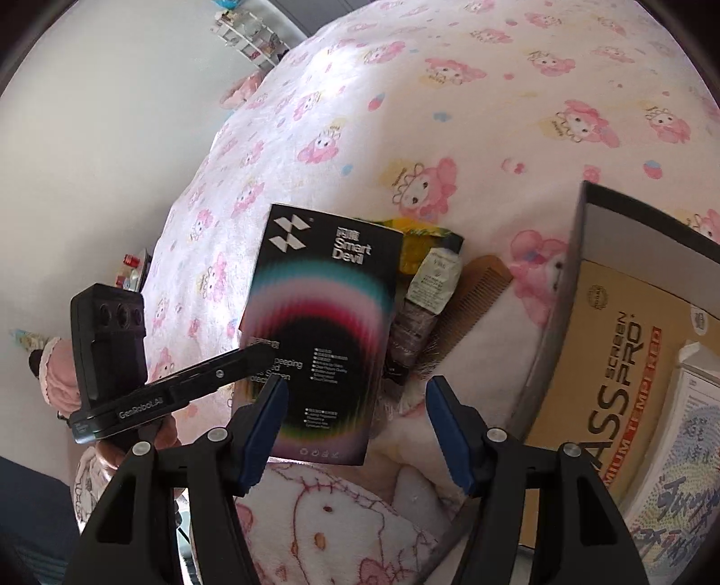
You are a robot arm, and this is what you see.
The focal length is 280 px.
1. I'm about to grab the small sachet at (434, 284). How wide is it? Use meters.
0.032 m.
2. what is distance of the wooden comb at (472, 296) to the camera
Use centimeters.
21.1 cm.
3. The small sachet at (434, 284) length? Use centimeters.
13.5 cm.
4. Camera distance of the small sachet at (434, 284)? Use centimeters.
21.0 cm.
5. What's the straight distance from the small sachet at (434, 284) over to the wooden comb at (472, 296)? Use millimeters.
34 mm.
